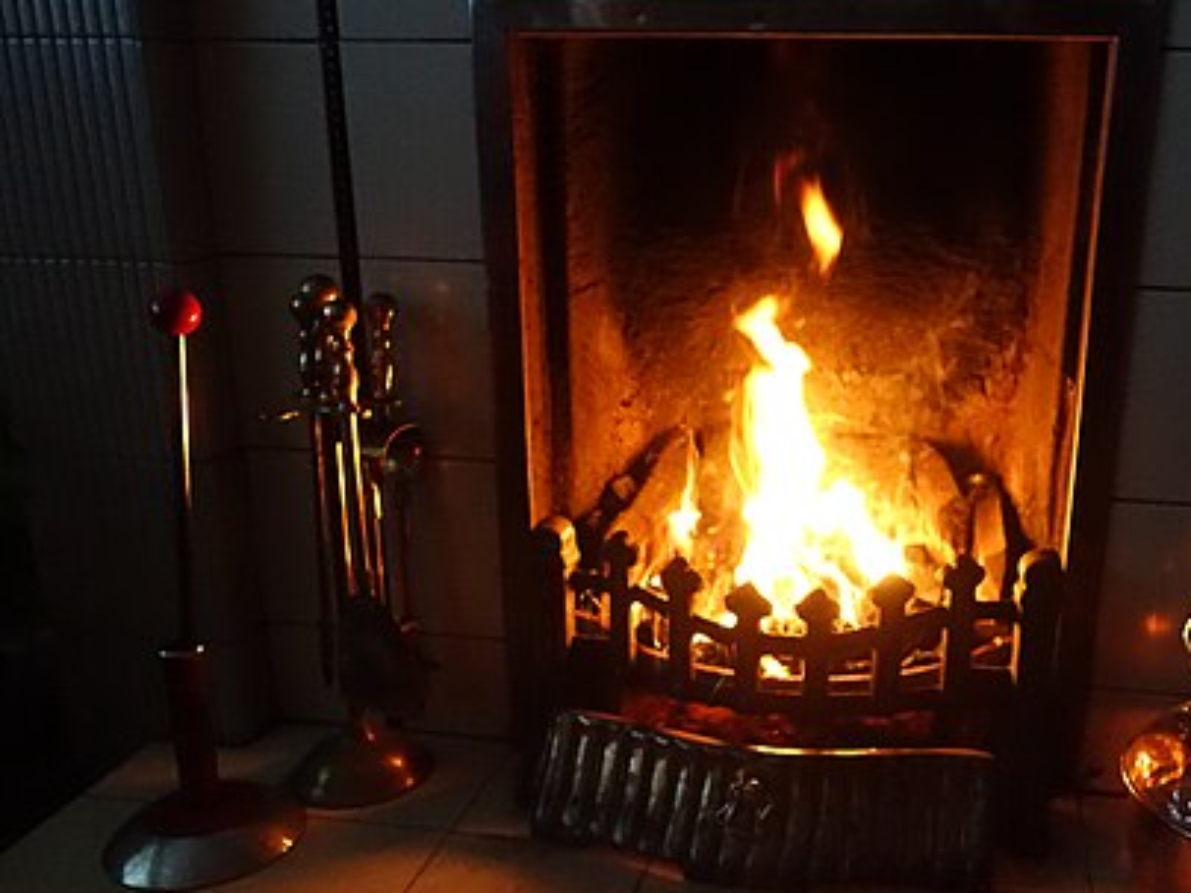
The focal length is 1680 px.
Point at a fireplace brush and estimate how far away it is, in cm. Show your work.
Position in the image: (198, 797)
Endpoints: (175, 290), (204, 885)
Apparent span = √((204 - 175)² + (885 - 290)²) = 596 px
Actual span ≈ 39.8 cm
Depth = focal length · actual span / apparent span = 1680 · 39.8 / 596 = 112.2 cm
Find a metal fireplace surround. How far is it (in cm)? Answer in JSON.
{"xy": [853, 670], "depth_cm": 116.9}
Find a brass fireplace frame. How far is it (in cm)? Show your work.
Position in the image: (791, 19)
Endpoints: (490, 307), (1139, 219)
Apparent span = √((1139 - 490)² + (307 - 219)²) = 655 px
Actual span ≈ 42.3 cm
Depth = focal length · actual span / apparent span = 1680 · 42.3 / 655 = 108.5 cm
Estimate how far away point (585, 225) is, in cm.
119.9
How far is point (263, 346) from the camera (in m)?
1.194
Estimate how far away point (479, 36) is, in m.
1.087
